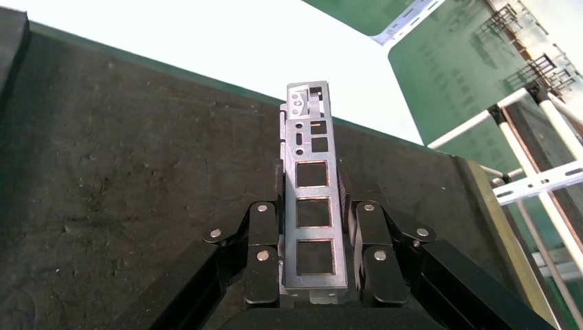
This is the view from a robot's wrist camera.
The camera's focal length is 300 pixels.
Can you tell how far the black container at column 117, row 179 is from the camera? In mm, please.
Looks like 171 mm.
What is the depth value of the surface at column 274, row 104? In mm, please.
Roughly 273 mm.
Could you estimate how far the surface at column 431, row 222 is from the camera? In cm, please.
I'd say 31.7 cm.
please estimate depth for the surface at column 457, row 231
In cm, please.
Somewhere near 33.6 cm.
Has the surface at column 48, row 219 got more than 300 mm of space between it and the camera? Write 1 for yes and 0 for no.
0
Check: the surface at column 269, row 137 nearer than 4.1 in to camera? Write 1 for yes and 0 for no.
0
